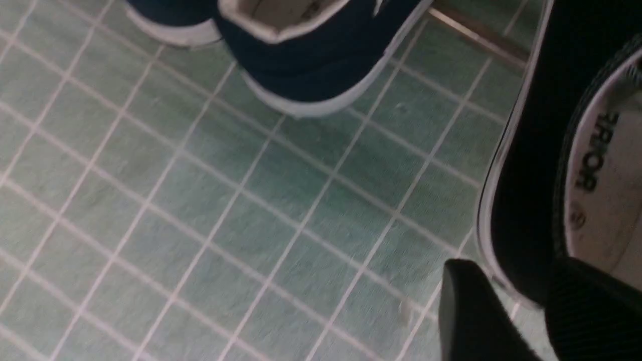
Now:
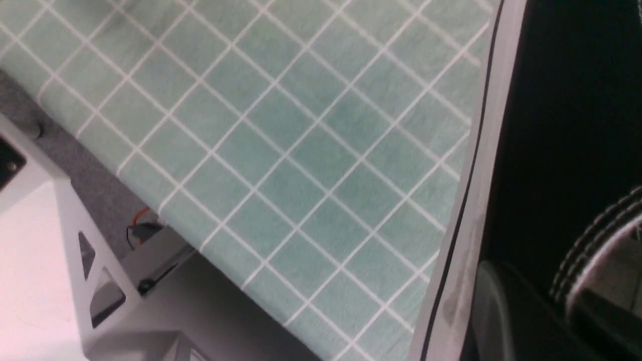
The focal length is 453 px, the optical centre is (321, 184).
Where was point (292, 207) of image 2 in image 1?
out of view
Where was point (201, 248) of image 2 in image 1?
out of view
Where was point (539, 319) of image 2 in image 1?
on the gripper
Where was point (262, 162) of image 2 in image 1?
out of view
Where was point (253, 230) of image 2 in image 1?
out of view
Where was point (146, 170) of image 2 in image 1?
out of view
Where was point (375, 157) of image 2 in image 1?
out of view
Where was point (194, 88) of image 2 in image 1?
out of view
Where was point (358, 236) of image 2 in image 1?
out of view
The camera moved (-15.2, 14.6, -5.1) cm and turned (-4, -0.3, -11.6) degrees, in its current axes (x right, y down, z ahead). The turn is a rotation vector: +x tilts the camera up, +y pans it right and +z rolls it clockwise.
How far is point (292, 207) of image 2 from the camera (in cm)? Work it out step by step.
Same point in image 1: out of view, so can't triangulate
Estimated depth: about 34.9 cm
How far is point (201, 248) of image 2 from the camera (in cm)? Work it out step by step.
Same point in image 1: out of view, so can't triangulate
Estimated depth: about 35.7 cm
